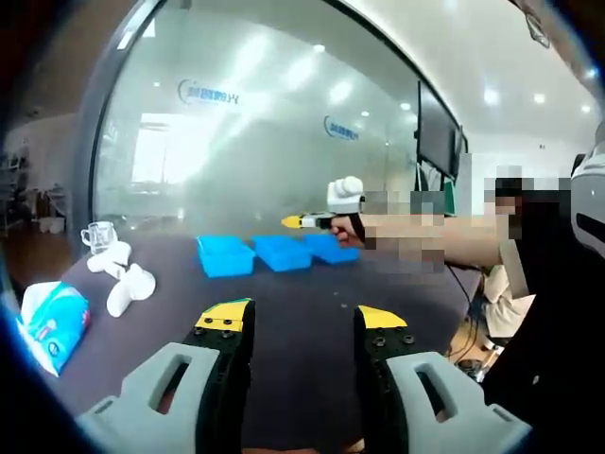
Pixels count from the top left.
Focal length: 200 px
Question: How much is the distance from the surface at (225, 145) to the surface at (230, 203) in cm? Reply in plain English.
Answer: Roughly 21.6 cm.

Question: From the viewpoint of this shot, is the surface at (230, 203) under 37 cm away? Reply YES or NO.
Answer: NO.

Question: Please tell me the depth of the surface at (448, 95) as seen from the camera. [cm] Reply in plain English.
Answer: About 156.0 cm.

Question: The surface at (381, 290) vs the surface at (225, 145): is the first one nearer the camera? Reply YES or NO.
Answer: YES.

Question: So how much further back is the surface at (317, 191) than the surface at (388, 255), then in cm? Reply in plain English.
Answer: 17.0 cm behind.

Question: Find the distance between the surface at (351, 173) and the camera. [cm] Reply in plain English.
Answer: The depth is 100.4 cm.

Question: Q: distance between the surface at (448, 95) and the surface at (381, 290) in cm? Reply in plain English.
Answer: Looks like 248.5 cm.

